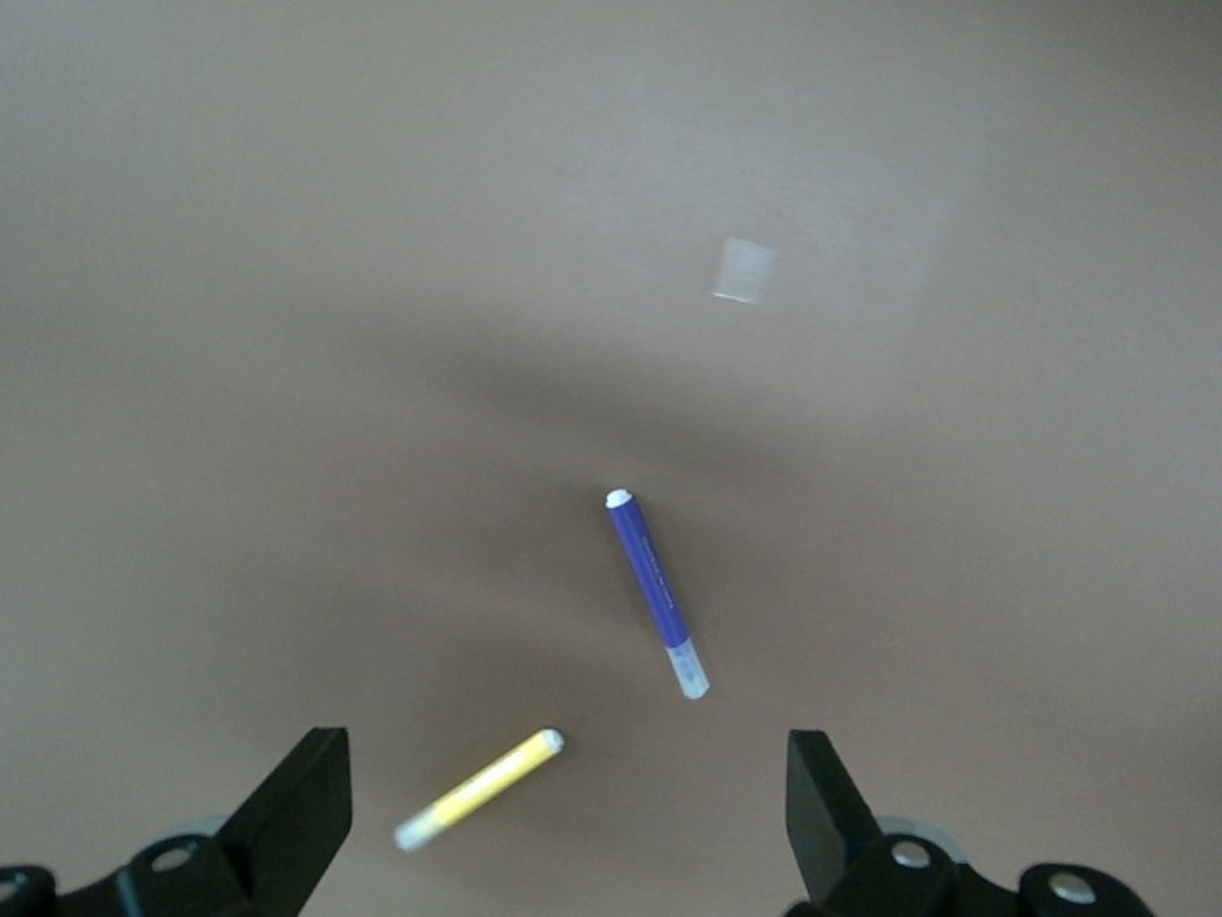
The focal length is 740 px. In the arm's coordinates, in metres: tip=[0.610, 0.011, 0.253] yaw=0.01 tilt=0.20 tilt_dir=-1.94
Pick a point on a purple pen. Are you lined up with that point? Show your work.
Purple pen: at (621, 505)
Going straight down, the gripper lands at: (631, 453)
Gap right in the picture: about -0.005 m
Gap up in the picture: about -0.027 m
Picture right, in the arm's axes = (cos(yaw), sin(yaw)) = (cos(0.01), sin(0.01)) = (1.000, 0.010)
Picture up, in the arm's axes = (-sin(yaw), cos(yaw)) = (-0.010, 1.000)
Move = gap right * picture right + gap up * picture up = -0.005 * (1.000, 0.010) + (-0.027) * (-0.010, 1.000) = (-0.005, -0.027) m
Target = tip + move = (0.610, 0.011) + (-0.005, -0.027) = (0.605, -0.016) m
Distance to move = sqrt((-0.005)^2 + (-0.027)^2) = 0.027 m
Lined up (within 0.02 m)? 0.027 >= 0.02, so no
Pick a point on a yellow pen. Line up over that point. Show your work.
Yellow pen: at (545, 744)
Going straight down, the gripper lands at: (631, 453)
Gap right in the picture: about -0.056 m
Gap up in the picture: about -0.181 m
Picture right, in the arm's axes = (cos(yaw), sin(yaw)) = (cos(0.01), sin(0.01)) = (1.000, 0.010)
Picture up, in the arm's axes = (-sin(yaw), cos(yaw)) = (-0.010, 1.000)
Move = gap right * picture right + gap up * picture up = -0.056 * (1.000, 0.010) + (-0.181) * (-0.010, 1.000) = (-0.054, -0.182) m
Target = tip + move = (0.610, 0.011) + (-0.054, -0.182) = (0.556, -0.171) m
Distance to move = sqrt((-0.054)^2 + (-0.182)^2) = 0.190 m
Lined up to begin with (within 0.02 m)? 0.190 >= 0.02, so no
